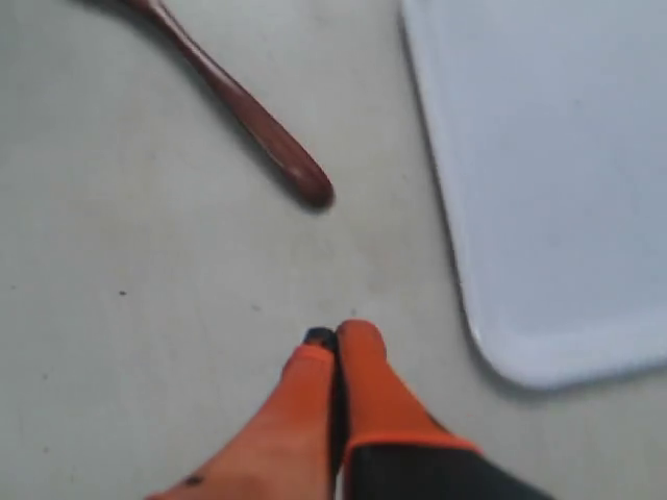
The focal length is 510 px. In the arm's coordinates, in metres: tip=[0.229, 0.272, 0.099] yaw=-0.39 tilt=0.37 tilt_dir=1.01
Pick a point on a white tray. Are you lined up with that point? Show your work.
White tray: pixel (551, 157)
Going straight down, the gripper lands at: (314, 307)
Gap right in the picture ≈ 0.110 m
Gap up in the picture ≈ 0.070 m
Picture right, in the arm's axes = (cos(yaw), sin(yaw)) = (cos(-0.39), sin(-0.39)) = (0.925, -0.380)
Picture up, in the arm's axes = (-sin(yaw), cos(yaw)) = (0.380, 0.925)
Move = gap right · picture right + gap up · picture up = 0.110 · (0.925, -0.380) + 0.070 · (0.380, 0.925) = (0.128, 0.023) m
Goal = tip + move = (0.229, 0.272) + (0.128, 0.023) = (0.357, 0.295) m
Length of the move = √(0.128² + 0.023²) = 0.130 m
Lined up (within 0.02 m)? 0.130 ≥ 0.02, so no
